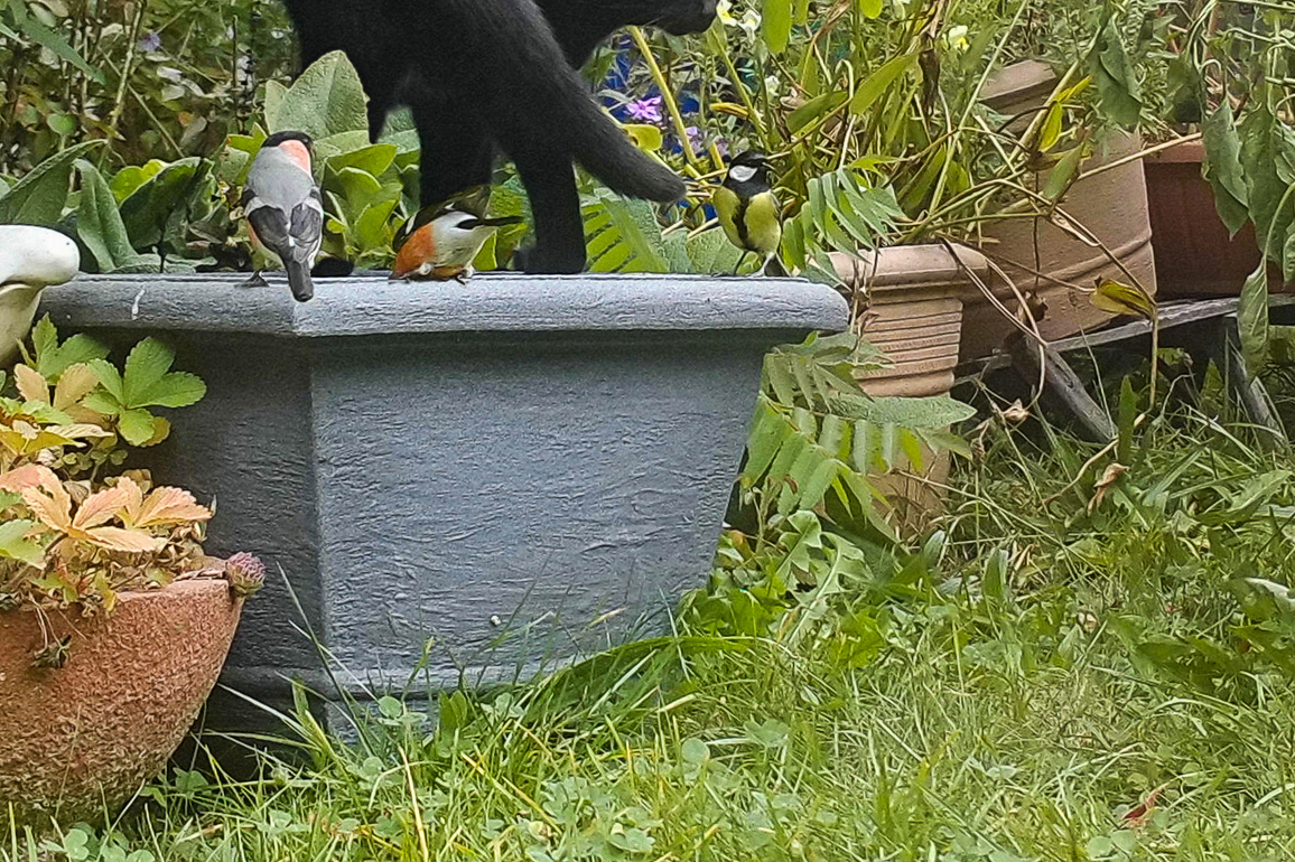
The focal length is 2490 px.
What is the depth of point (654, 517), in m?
1.574
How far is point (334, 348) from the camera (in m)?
1.427
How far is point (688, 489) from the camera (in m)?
1.590
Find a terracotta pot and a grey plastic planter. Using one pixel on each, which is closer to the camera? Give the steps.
Terracotta pot: pixel (1056, 249), depth: about 231.2 cm
Grey plastic planter: pixel (456, 455), depth: about 148.1 cm
Comparison: 148.1 < 231.2
Closer: grey plastic planter
